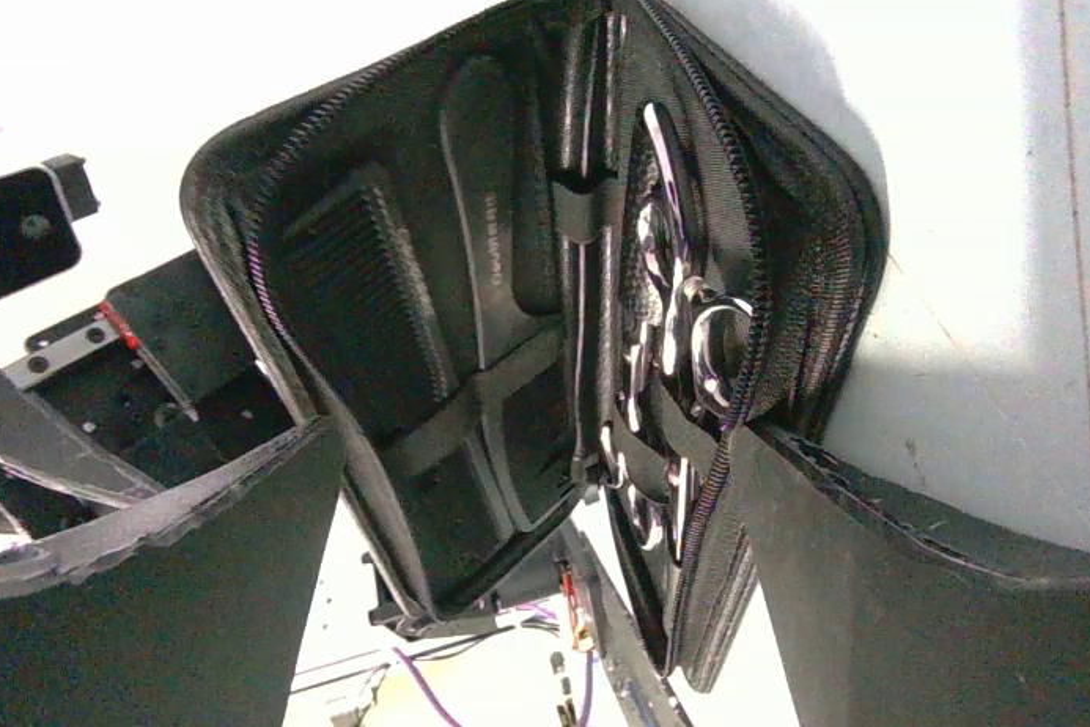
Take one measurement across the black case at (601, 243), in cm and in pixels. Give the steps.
Real size ≈ 12.3 cm
Edges: (284, 400), (823, 134)
Size in pixels = √((823 - 284)² + (400 - 134)²) = 601 px
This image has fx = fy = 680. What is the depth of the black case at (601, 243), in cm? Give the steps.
Distance = focal length · real size / size in pixels = 680 · 12.3 / 601 = 13.9 cm
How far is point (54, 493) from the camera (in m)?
0.203
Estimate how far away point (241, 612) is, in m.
0.099
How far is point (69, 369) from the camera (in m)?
0.233
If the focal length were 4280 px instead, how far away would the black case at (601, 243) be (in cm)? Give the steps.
Distance = focal length · real size / size in pixels = 4280 · 12.3 / 601 = 87.6 cm
